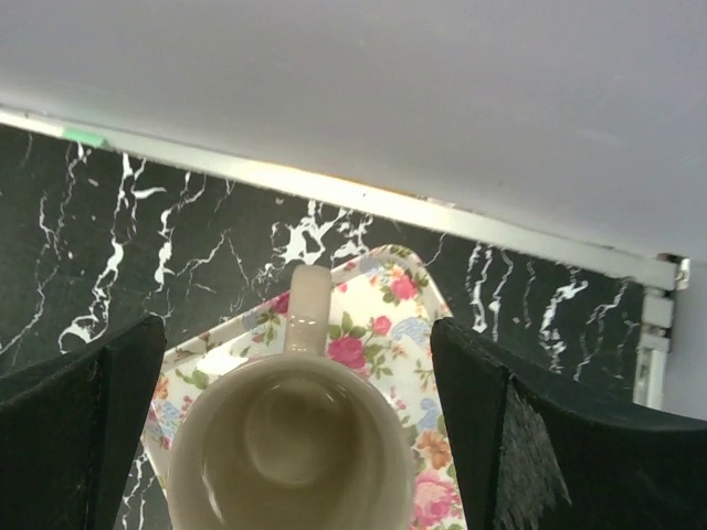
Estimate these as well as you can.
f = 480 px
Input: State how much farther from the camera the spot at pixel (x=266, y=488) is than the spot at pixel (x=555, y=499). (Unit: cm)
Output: About 20.5 centimetres.
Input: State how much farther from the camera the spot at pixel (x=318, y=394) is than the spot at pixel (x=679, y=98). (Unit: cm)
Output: About 9.1 centimetres.
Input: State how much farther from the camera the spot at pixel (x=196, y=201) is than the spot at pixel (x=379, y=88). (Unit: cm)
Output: About 8.0 centimetres.
